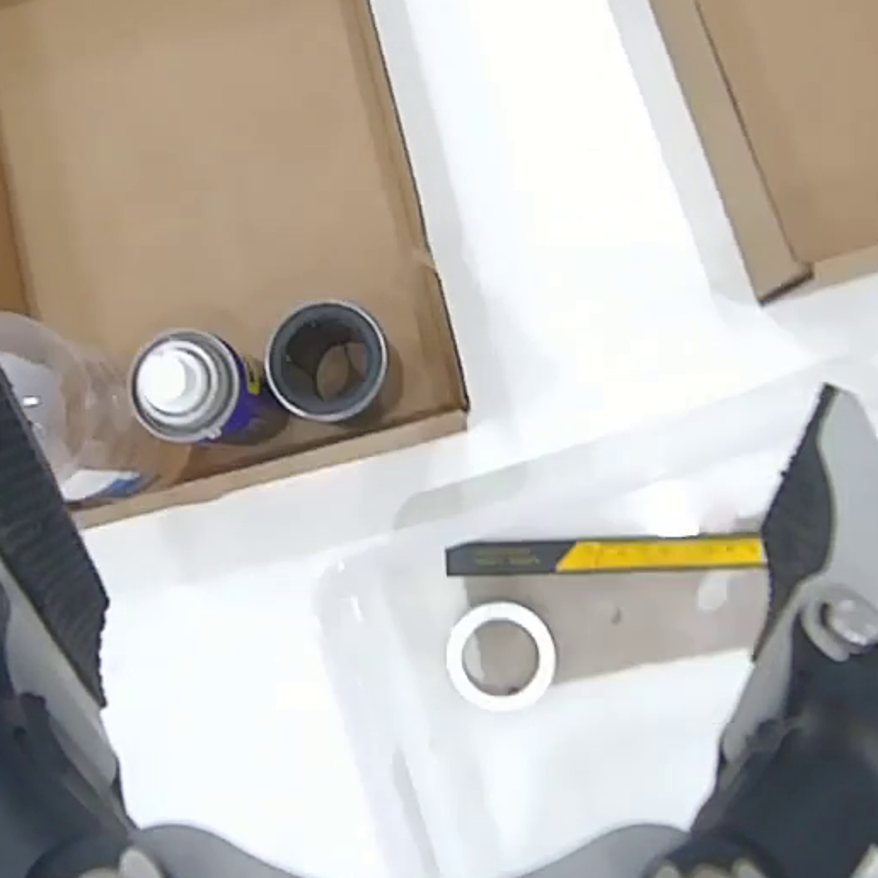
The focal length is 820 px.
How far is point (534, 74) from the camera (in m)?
0.421
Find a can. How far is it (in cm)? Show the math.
Location: (195, 389)
Opposite edges: (208, 333), (208, 442)
Size in pixels = 442 - 333 = 109 px
Physical size ≈ 4.2 cm
Distance from the camera = focal length · physical size / size in pixels = 820 · 4.2 / 109 = 31.6 cm
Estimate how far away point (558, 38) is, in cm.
42.3
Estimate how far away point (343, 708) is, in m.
0.388
